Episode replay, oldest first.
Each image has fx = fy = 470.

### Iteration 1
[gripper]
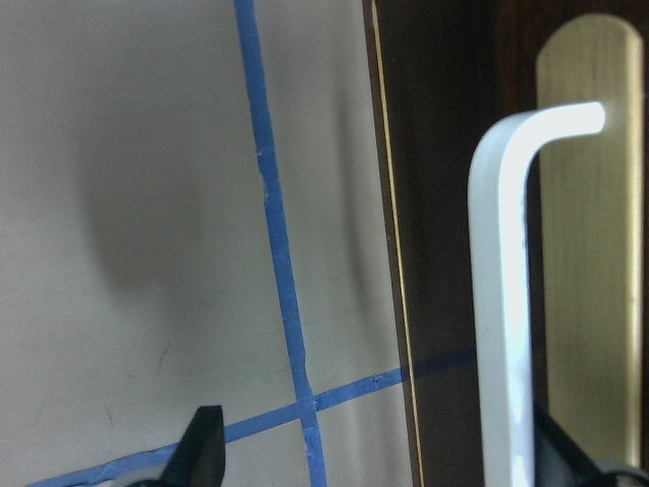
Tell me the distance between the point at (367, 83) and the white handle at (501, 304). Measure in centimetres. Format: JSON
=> {"estimate_cm": 17.2}
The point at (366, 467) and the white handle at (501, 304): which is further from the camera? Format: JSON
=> {"estimate": "point at (366, 467)"}
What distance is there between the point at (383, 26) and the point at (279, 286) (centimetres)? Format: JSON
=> {"estimate_cm": 14.6}

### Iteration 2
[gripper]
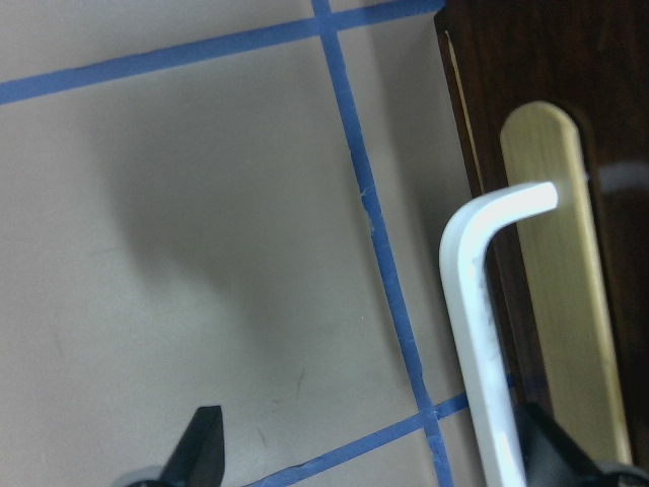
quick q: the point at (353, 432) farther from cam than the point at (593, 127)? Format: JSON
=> {"estimate": true}
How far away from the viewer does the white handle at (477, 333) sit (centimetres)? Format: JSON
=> {"estimate_cm": 19.0}
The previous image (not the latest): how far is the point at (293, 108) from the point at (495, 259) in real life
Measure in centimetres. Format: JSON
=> {"estimate_cm": 15.6}
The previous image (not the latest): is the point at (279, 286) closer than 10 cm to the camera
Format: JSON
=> {"estimate": false}

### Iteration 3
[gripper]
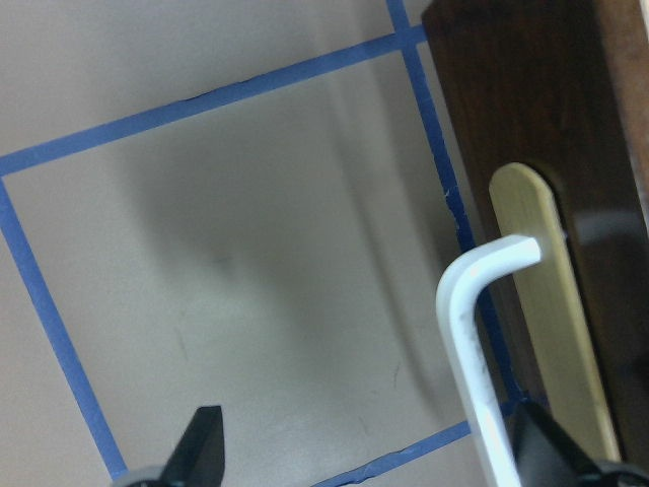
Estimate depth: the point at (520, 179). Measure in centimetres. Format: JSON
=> {"estimate_cm": 17.5}

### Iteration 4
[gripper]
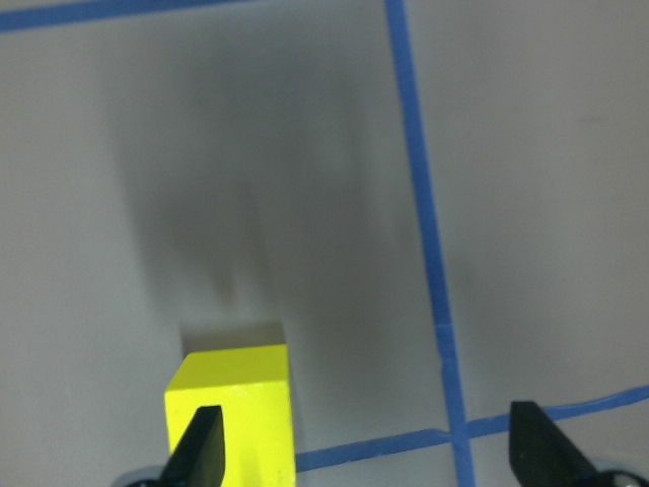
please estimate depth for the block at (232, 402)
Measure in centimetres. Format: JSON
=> {"estimate_cm": 19.0}
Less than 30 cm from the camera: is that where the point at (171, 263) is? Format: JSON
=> {"estimate": true}

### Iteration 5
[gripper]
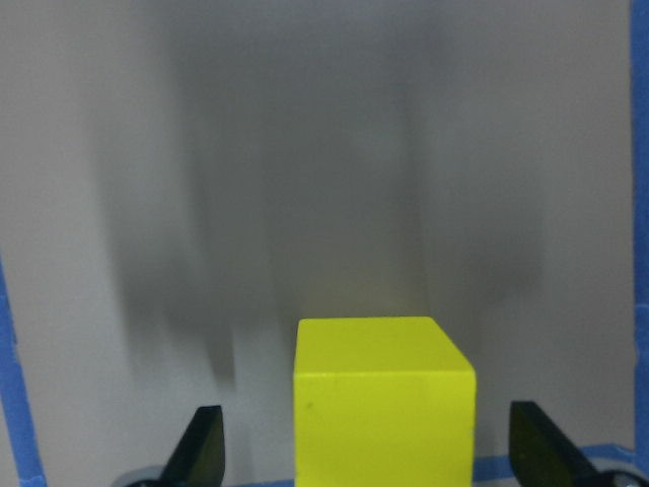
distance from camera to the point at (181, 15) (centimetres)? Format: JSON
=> {"estimate_cm": 16.0}
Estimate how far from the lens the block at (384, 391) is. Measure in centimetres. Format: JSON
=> {"estimate_cm": 12.8}
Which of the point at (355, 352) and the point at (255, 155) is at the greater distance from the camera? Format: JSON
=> {"estimate": "point at (255, 155)"}
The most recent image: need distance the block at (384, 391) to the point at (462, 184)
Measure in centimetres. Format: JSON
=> {"estimate_cm": 8.3}
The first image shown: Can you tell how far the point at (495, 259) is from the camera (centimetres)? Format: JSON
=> {"estimate_cm": 12.6}
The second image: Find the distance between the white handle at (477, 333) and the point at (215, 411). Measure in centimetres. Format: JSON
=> {"estimate_cm": 10.7}
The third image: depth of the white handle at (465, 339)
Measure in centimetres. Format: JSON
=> {"estimate_cm": 16.3}
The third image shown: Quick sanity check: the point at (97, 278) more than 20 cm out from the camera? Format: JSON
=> {"estimate": true}
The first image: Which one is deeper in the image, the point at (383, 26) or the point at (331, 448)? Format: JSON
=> {"estimate": "point at (331, 448)"}
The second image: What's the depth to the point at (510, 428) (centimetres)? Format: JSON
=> {"estimate_cm": 19.6}
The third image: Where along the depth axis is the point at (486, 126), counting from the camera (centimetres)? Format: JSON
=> {"estimate_cm": 21.2}
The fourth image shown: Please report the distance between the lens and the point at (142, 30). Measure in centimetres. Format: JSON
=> {"estimate_cm": 21.9}
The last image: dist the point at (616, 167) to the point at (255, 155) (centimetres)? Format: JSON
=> {"estimate_cm": 13.1}
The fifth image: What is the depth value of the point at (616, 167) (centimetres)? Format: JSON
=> {"estimate_cm": 17.2}
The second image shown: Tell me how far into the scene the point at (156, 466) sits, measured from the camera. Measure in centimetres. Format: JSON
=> {"estimate_cm": 25.9}
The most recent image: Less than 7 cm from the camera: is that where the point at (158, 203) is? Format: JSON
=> {"estimate": false}
